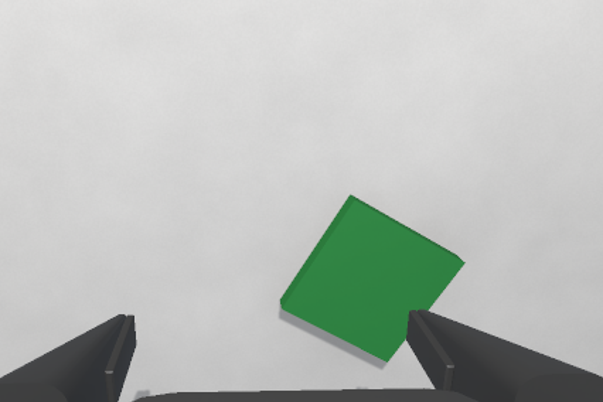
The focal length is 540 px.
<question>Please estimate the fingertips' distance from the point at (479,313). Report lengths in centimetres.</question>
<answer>11.3 cm</answer>
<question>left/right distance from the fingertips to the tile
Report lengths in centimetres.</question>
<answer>right by 4.2 cm</answer>
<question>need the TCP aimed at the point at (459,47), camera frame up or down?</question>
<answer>up</answer>
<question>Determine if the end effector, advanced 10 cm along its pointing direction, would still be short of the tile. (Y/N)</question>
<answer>N</answer>
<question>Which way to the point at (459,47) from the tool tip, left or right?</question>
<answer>right</answer>
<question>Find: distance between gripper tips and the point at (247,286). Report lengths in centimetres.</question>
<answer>6.0 cm</answer>
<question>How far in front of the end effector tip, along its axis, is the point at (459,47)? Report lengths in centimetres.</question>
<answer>5.6 cm</answer>
